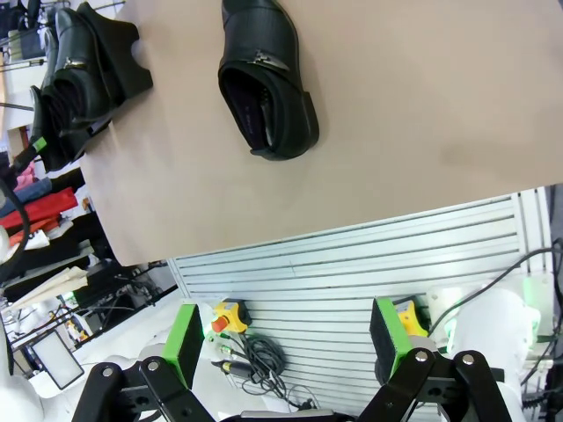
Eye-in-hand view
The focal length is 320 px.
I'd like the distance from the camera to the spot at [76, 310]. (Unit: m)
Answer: around 2.448 m
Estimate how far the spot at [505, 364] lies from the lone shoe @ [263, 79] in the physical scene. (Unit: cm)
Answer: around 55.7 cm
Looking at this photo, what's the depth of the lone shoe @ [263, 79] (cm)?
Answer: around 33.6 cm
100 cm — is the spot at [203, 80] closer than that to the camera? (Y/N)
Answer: Y
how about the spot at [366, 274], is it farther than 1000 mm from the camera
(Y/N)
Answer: N
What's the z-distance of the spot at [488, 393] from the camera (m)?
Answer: around 0.073 m
